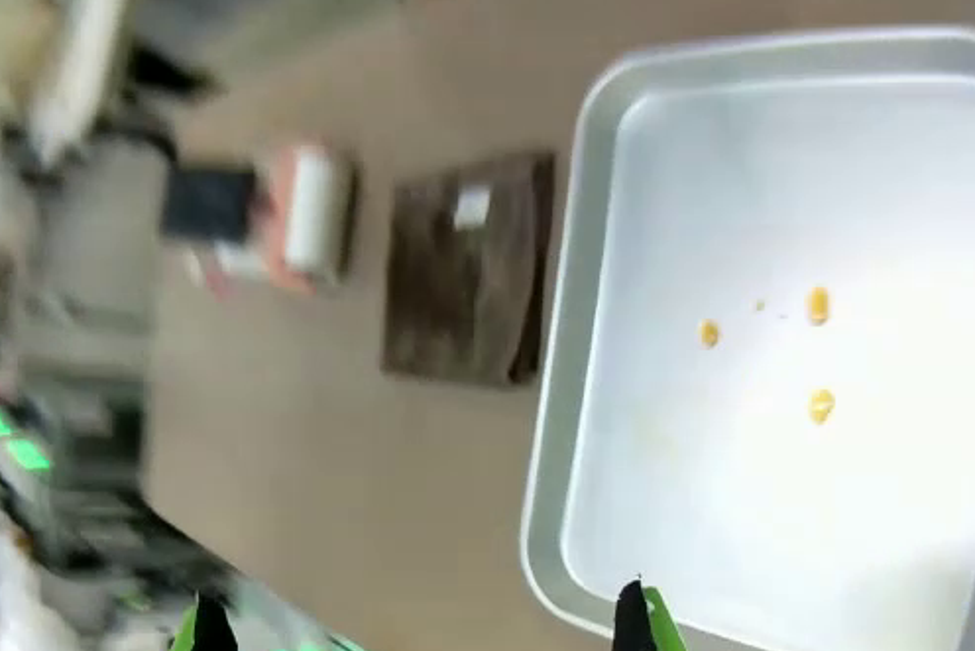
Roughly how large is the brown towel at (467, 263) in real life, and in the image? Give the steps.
Actual span ≈ 16.6 cm
Endpoints: (457, 379), (476, 164)
Span in the image = √((476 - 457)² + (379 - 164)²) = 216 px
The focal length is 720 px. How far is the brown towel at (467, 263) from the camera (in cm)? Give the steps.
Distance = focal length · actual span / span in the image = 720 · 16.6 / 216 = 55.3 cm
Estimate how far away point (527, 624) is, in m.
0.482
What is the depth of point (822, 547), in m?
0.328
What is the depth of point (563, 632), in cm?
45.7
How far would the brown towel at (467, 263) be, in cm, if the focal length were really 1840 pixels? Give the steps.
Distance = focal length · actual span / span in the image = 1840 · 16.6 / 216 = 141.4 cm
